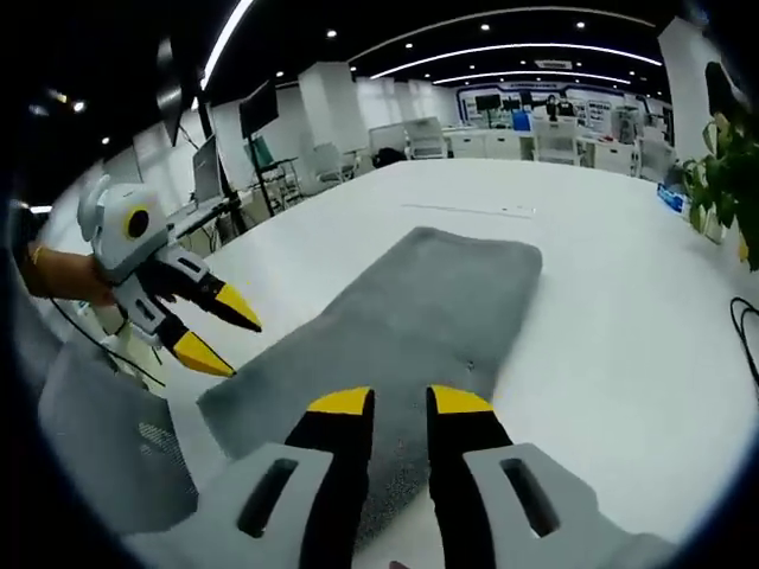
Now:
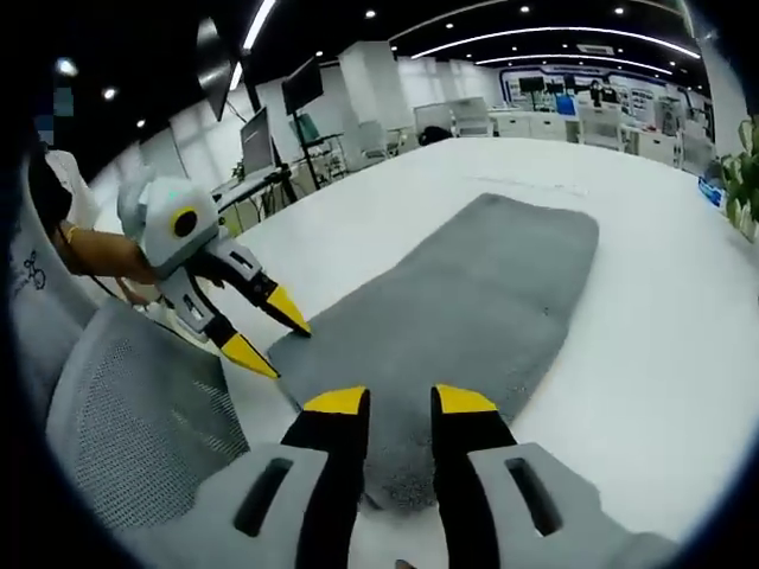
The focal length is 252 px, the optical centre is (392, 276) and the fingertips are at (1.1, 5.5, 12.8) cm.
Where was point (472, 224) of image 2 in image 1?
[401, 264]
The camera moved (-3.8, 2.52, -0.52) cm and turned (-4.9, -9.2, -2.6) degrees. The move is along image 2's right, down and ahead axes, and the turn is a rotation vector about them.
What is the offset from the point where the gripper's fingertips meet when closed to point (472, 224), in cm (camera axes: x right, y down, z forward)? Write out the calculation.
Match in image 1: (401, 264)
Lens distortion: too large to triangulate
Depth ≈ 31.0 cm
Right of the camera ≈ 10.3 cm
Down from the camera ≈ -6.8 cm
From the fingertips = (right, down, depth) − fingertips = (10.3, -6.8, 31.0) − (1.1, 5.5, 12.8) = (9.2, -12.3, 18.2) cm
Would the fingertips close on that exact spot? no
